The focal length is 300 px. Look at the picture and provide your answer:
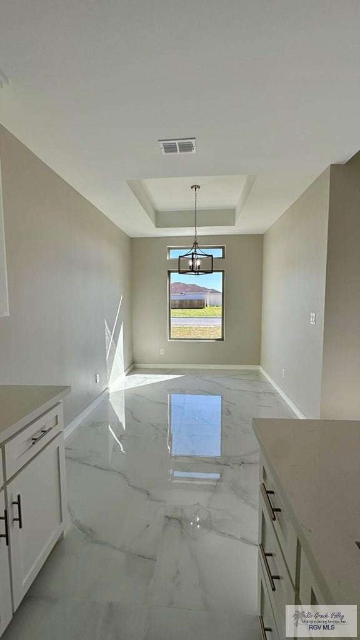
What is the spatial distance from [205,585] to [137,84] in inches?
108

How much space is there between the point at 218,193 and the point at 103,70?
3.06 metres

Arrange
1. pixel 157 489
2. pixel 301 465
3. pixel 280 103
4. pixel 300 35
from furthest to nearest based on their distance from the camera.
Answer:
pixel 157 489
pixel 280 103
pixel 300 35
pixel 301 465

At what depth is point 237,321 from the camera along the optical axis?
20.0 ft

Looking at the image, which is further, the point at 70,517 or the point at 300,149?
the point at 300,149

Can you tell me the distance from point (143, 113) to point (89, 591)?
2778 mm

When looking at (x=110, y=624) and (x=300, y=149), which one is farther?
(x=300, y=149)

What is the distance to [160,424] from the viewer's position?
347 cm

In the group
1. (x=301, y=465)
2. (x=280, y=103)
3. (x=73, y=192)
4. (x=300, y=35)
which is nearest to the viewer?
(x=301, y=465)

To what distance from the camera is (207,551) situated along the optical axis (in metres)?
1.72

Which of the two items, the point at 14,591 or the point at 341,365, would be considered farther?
the point at 341,365

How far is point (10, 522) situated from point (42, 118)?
2.36 metres

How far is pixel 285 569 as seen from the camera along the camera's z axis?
905mm

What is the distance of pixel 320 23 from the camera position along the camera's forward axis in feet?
4.55

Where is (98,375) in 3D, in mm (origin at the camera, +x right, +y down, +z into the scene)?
(-1133, 769, 4199)

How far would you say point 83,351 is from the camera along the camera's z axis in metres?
3.63

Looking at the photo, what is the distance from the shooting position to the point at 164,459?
106 inches

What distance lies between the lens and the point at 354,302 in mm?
2879

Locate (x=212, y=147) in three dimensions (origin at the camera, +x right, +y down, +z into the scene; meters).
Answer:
(0.27, -1.42, 2.48)

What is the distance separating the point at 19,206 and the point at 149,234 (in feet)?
12.0

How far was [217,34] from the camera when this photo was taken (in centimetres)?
144

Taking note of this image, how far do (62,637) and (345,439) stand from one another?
57.2 inches

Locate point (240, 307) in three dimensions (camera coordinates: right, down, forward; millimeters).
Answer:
(1223, -257, 6062)
